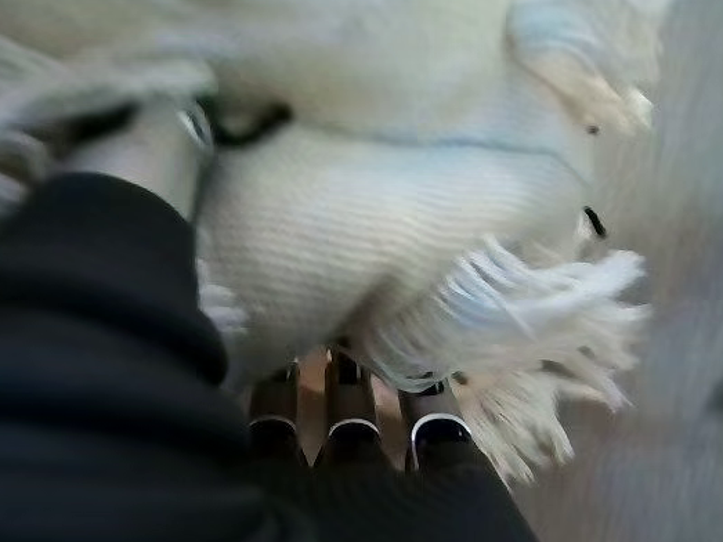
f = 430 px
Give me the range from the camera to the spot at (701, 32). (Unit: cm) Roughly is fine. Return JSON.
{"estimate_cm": 26}
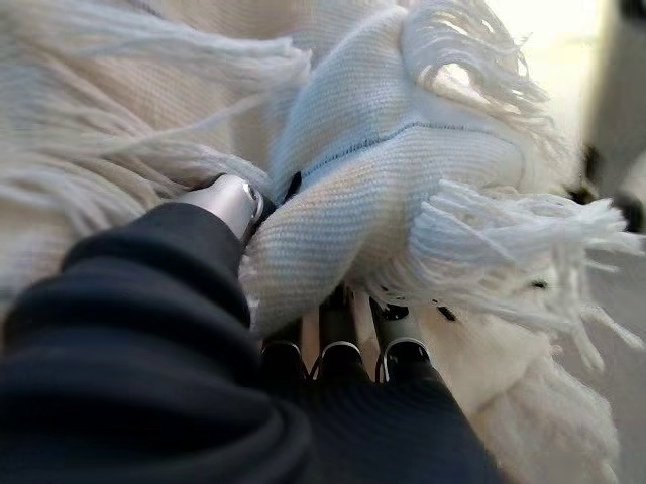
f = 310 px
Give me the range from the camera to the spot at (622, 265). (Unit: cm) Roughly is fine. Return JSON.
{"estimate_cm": 40}
